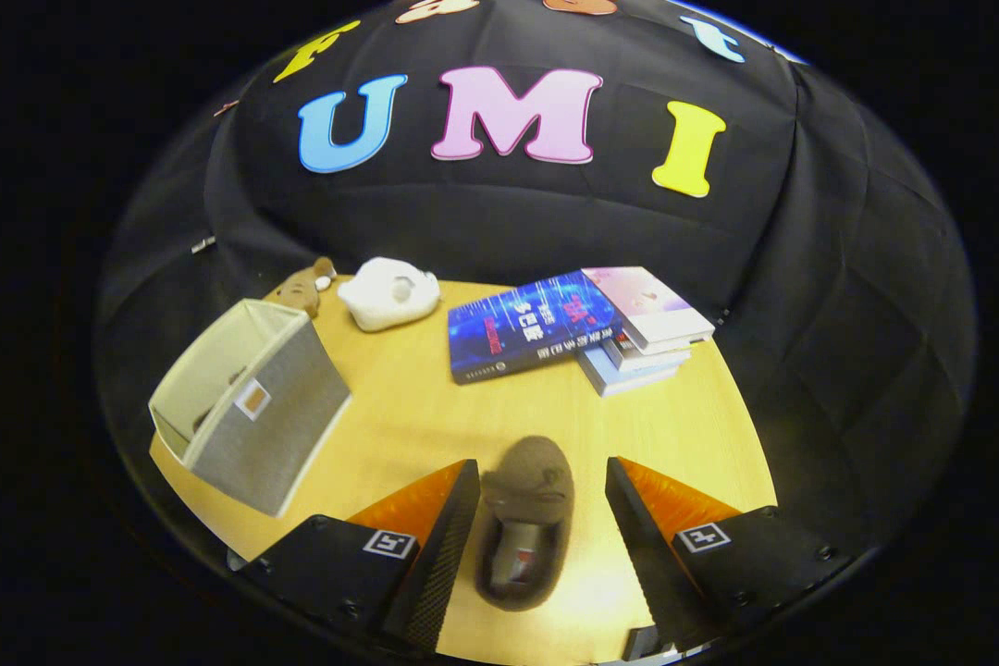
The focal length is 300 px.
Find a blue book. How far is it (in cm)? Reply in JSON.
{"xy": [516, 329], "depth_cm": 45.9}
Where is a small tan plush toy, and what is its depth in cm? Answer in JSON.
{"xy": [298, 294], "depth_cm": 52.3}
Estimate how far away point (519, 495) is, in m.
0.242
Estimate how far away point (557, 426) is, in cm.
39.3
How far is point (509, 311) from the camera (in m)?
0.497
